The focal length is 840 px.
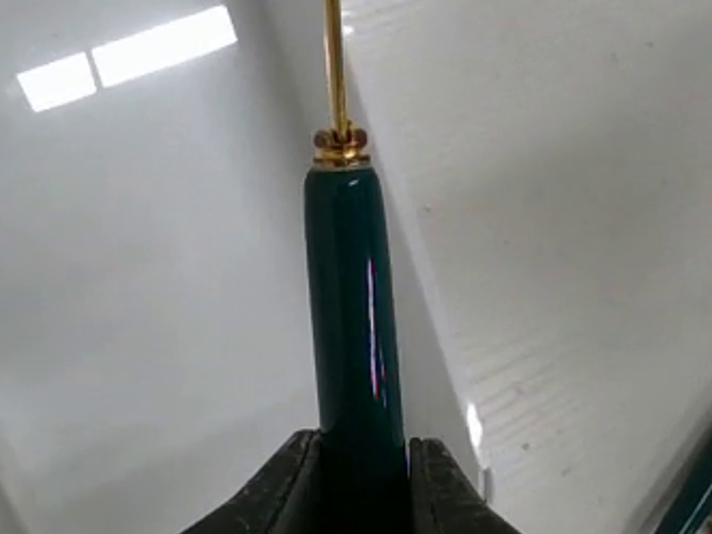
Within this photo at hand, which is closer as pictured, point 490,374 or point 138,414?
point 138,414

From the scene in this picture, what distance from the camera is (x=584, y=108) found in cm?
26.7

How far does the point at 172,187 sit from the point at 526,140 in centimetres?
10.9

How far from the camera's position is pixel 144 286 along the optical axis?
0.213 meters

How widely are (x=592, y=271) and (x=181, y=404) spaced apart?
0.455ft

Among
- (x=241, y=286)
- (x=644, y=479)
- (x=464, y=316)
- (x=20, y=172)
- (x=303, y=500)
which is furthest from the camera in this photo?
(x=644, y=479)

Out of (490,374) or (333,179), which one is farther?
(490,374)

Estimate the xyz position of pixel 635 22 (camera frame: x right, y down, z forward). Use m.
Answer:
(0.090, -0.077, 0.272)

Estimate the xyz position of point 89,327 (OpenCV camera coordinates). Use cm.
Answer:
(-6.5, 1.5, 20.8)

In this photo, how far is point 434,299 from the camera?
250mm

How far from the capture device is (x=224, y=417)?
0.730 feet

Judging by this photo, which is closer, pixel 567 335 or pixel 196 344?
pixel 196 344

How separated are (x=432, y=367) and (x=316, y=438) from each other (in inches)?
4.51

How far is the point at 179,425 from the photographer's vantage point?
0.218m

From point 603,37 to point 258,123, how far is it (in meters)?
0.117

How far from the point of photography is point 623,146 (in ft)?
0.897

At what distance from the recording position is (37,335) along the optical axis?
0.203 metres

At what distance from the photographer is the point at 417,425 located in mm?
250

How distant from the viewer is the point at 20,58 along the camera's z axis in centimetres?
20.0

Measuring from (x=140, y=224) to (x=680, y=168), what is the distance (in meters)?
0.180

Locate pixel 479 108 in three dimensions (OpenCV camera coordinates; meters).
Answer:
(0.037, -0.046, 0.252)

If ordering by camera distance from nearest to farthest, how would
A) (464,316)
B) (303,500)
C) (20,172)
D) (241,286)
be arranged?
1. (303,500)
2. (20,172)
3. (241,286)
4. (464,316)

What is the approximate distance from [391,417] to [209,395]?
0.351ft
